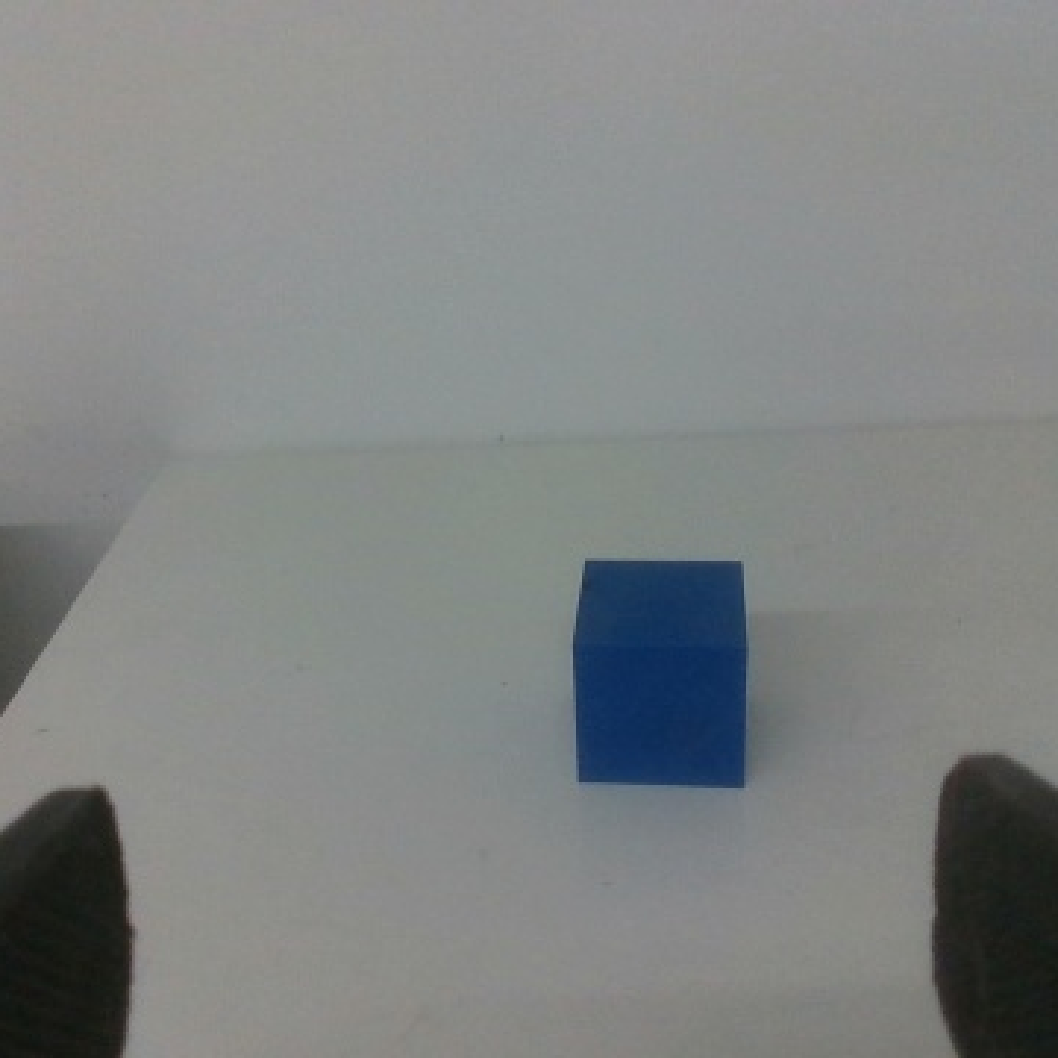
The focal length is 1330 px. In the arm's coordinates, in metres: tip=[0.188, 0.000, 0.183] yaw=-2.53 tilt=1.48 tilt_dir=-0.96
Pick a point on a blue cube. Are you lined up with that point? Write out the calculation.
Blue cube: pixel (662, 674)
Spot straight below the gripper: below the picture
Error right in the picture ≈ 0.039 m
Error up in the picture ≈ 0.237 m
Picture right, in the arm's axes = (cos(yaw), sin(yaw)) = (cos(-2.53), sin(-2.53)) = (-0.819, -0.574)
Picture up, in the arm's axes = (-sin(yaw), cos(yaw)) = (0.574, -0.819)
Move = error right * picture right + error up * picture up = 0.039 * (-0.819, -0.574) + 0.237 * (0.574, -0.819) = (0.104, -0.216) m
New position = tip + move = (0.188, 0.000) + (0.104, -0.216) = (0.292, -0.216) m
Distance to move = sqrt(0.104^2 + (-0.216)^2) = 0.240 m
Lined up (within 0.02 m)? 0.240 >= 0.02, so no
